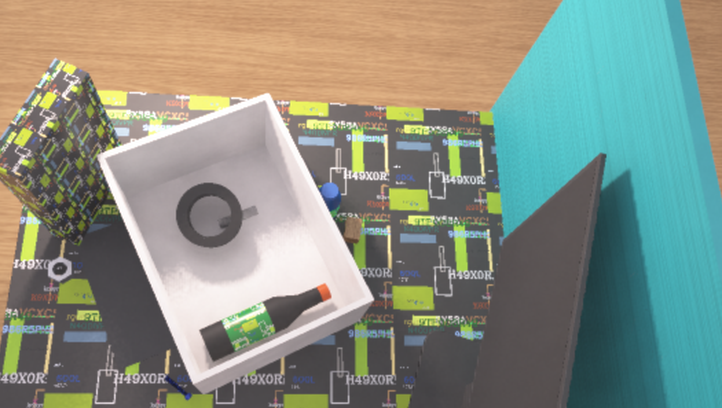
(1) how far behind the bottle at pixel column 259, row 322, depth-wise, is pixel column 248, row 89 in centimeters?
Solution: 107.2
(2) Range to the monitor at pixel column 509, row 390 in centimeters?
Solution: 86.2
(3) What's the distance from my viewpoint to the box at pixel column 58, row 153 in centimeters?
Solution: 92.1
